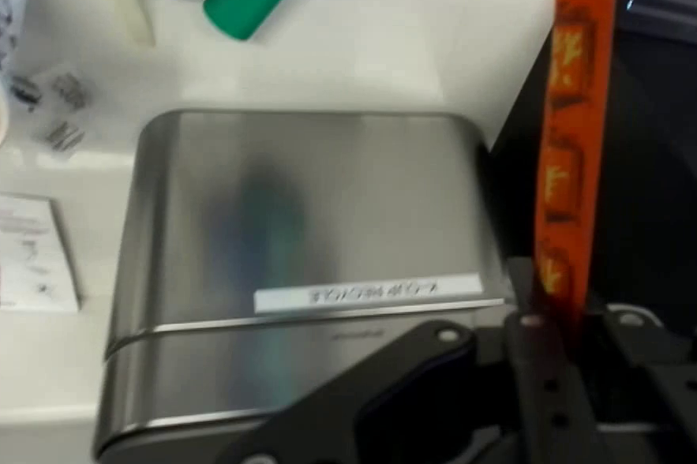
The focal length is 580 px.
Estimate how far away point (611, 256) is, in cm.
31.5
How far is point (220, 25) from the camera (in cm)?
30.8
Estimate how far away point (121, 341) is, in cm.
26.6
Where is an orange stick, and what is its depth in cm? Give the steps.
Location: (578, 123)
Edge pixels: (541, 137), (602, 142)
Size in the image = √((602 − 541)² + (142 − 137)²) = 61 px
True size ≈ 1.4 cm
Distance = focal length × true size ÷ size in the image = 580 × 1.4 ÷ 61 = 13.3 cm
